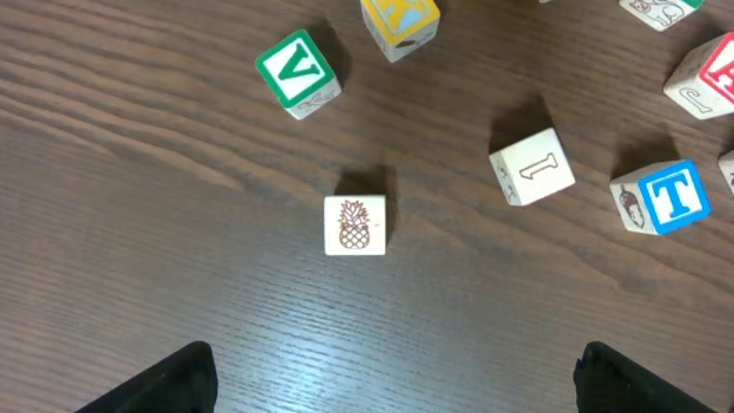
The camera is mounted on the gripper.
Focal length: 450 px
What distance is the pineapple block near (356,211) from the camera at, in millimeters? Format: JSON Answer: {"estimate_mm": 223}
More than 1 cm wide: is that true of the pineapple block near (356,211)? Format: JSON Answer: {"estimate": true}
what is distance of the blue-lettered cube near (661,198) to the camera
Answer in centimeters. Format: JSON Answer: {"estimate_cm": 22.3}
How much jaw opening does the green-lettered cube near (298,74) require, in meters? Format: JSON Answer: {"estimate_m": 0.030}
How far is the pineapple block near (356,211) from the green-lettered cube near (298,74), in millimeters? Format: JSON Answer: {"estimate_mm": 73}
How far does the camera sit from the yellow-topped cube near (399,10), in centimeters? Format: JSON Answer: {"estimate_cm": 22.0}
